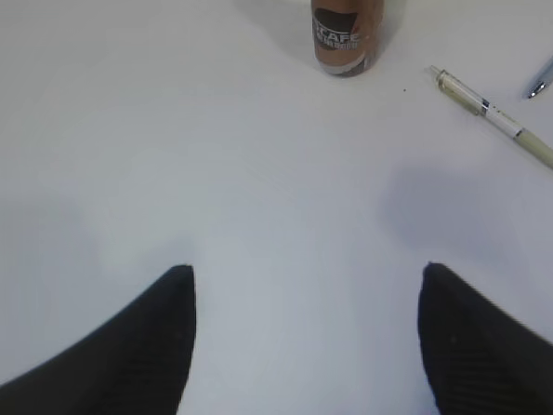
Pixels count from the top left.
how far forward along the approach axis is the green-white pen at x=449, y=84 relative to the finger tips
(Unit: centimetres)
30.6 centimetres

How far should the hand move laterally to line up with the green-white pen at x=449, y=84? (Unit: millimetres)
Right 129 millimetres

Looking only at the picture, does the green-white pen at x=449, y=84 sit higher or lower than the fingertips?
Higher

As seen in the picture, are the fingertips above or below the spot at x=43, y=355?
Above

